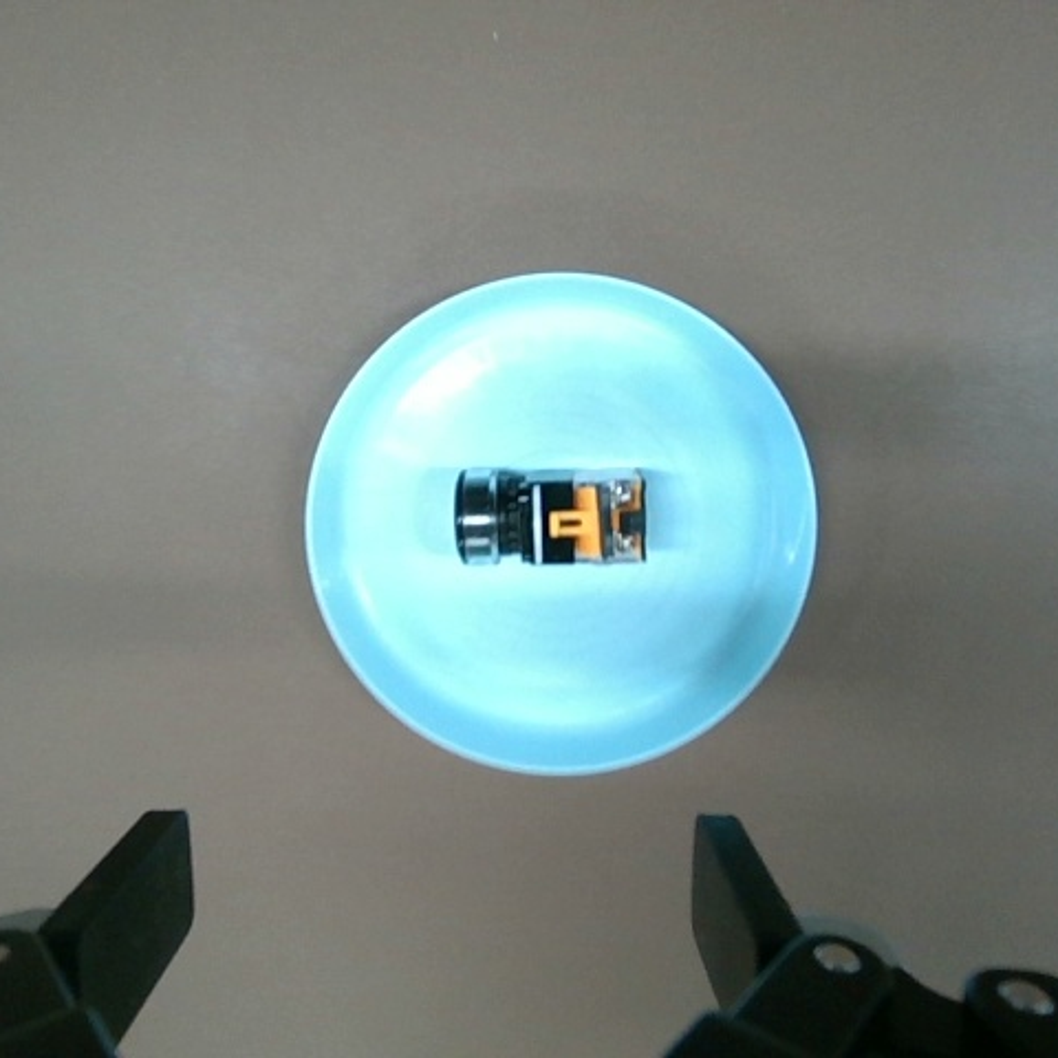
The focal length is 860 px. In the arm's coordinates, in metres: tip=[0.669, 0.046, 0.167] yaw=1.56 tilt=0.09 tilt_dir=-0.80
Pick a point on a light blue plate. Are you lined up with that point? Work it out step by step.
Light blue plate: pixel (556, 671)
Where the gripper would land: (499, 630)
Gap right in the image ~ 0.022 m
Gap up in the image ~ -0.017 m
Image right, in the arm's axes = (cos(yaw), sin(yaw)) = (cos(1.56), sin(1.56)) = (0.011, 1.000)
Image up, in the arm's axes = (-sin(yaw), cos(yaw)) = (-1.000, 0.011)
Move = gap right * image right + gap up * image up = 0.022 * (0.011, 1.000) + (-0.017) * (-1.000, 0.011) = (0.017, 0.022) m
New position = tip + move = (0.669, 0.046) + (0.017, 0.022) = (0.686, 0.068) m
Length of the move = sqrt(0.017**2 + 0.022**2) = 0.028 m
Lined up (within 0.02 m)? 0.028 >= 0.02, so no
